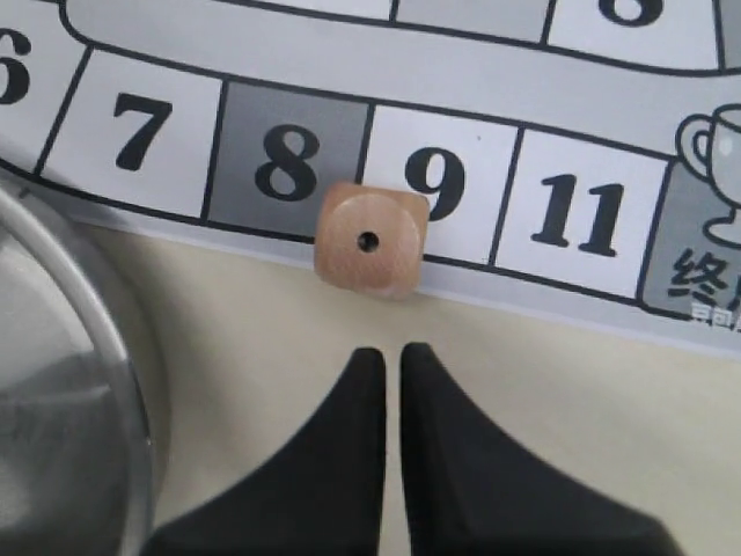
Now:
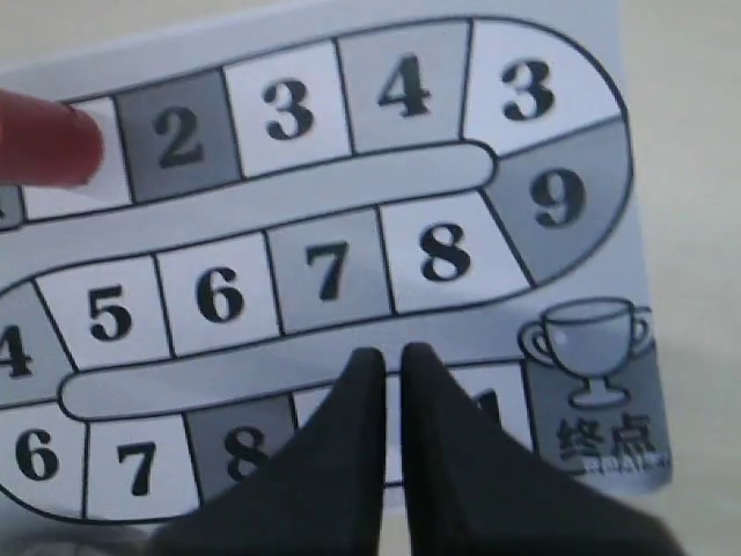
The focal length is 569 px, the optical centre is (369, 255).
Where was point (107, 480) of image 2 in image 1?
[88, 133]
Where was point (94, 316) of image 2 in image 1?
out of view
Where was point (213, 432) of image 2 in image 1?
[255, 119]
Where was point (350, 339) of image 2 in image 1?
[475, 60]
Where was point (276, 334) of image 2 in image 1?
[383, 16]
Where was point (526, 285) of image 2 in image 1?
[714, 67]
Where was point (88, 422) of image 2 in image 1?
[91, 45]
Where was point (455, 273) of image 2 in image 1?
[639, 19]
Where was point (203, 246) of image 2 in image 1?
out of view
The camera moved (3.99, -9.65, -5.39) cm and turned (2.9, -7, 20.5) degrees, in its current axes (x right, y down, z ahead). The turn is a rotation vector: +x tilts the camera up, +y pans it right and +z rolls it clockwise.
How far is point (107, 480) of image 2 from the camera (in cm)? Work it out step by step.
In image 1: (88, 133)
Lens distortion: small
With the camera's turn undone = (88, 133) rotated by (-2.9, 7, -20.5) degrees = (152, 256)
Disparity in y = 256 - 480 = -224 px
Pixels from centre = 256 - 255 = 1 px
Depth = (focal length · move down - pixels from centre · move ahead) / disparity = (569 · (-9.65) - 1 · (-5.39)) / (-224) = (-5490.85 - (-5.39)) / (-224) = -5485.46 / (-224) = 24.5 cm
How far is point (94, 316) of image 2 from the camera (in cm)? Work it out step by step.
In image 1: out of view, so can't triangulate
Estimated depth ≈ 24.1 cm
